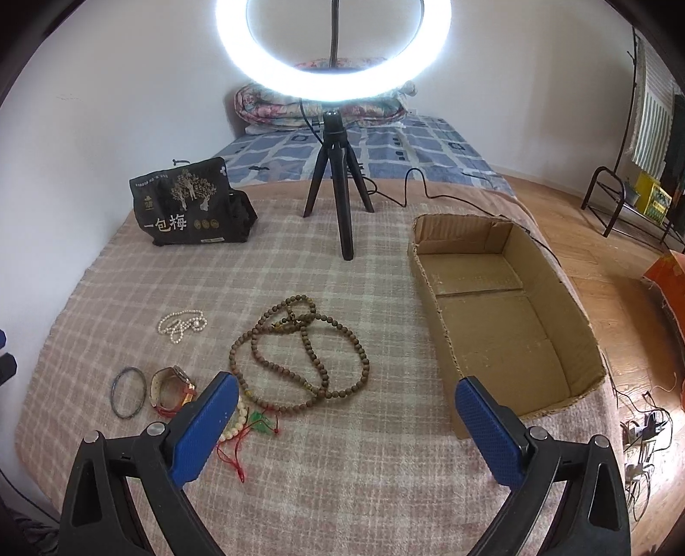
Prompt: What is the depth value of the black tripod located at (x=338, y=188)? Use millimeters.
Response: roughly 343 millimeters

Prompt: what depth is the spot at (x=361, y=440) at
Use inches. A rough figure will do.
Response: roughly 8 inches

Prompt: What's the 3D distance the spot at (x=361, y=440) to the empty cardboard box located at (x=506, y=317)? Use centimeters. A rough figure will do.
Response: roughly 22 centimeters

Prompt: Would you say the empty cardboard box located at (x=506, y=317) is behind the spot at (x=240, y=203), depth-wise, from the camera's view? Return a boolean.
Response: false

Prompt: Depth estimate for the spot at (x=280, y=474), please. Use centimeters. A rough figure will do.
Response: roughly 18 centimeters

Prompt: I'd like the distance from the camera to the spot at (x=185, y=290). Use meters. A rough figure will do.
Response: roughly 0.34 meters

